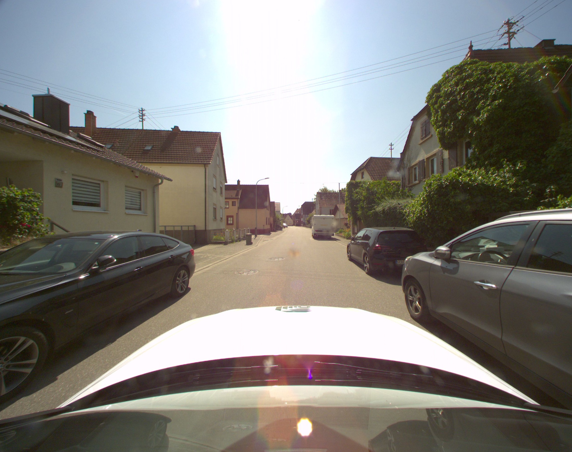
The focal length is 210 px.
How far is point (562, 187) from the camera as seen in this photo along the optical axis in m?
5.67

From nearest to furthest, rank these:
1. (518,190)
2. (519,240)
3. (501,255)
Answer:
(519,240)
(501,255)
(518,190)

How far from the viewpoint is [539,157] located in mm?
6881

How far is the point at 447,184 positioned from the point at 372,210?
5.92 metres

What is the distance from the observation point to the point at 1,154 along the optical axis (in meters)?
6.21

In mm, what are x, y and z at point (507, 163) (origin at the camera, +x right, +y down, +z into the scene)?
(6468, -1785, 6368)

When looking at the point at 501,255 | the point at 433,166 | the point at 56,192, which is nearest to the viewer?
the point at 501,255

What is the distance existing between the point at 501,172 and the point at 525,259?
260 inches

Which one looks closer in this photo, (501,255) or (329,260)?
(501,255)

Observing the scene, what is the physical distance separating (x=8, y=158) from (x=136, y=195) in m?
4.68

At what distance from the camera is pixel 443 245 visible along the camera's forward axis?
2.78 metres

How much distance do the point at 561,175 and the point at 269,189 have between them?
37675 mm

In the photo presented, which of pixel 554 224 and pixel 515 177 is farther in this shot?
pixel 515 177

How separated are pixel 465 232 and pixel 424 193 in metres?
4.78

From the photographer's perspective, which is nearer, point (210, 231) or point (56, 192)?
point (56, 192)

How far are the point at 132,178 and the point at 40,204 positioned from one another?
5.89 metres

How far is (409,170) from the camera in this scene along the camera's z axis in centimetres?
1428

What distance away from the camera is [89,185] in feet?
28.7

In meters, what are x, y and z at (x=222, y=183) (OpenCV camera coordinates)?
(-7.48, -4.49, 23.54)

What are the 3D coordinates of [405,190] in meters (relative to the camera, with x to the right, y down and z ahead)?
(8.08, -2.37, 14.96)

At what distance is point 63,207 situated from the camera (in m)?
7.56

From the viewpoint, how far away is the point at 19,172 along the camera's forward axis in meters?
7.10

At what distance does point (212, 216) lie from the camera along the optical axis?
1909 centimetres
